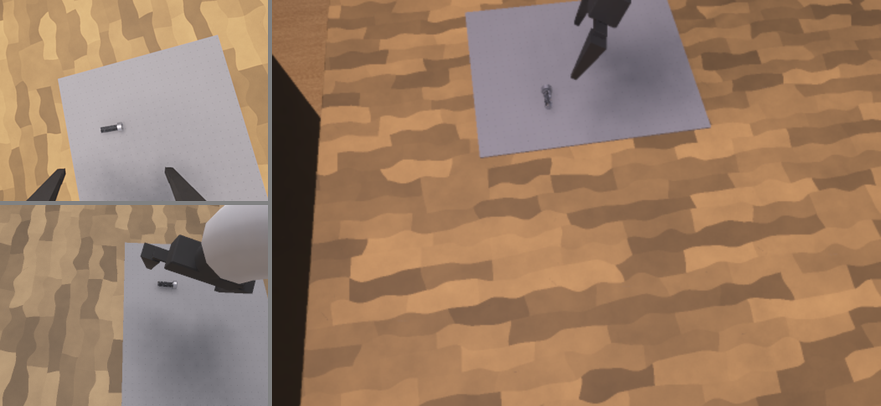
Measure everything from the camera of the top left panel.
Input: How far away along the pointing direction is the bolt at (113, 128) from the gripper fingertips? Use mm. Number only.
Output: 82
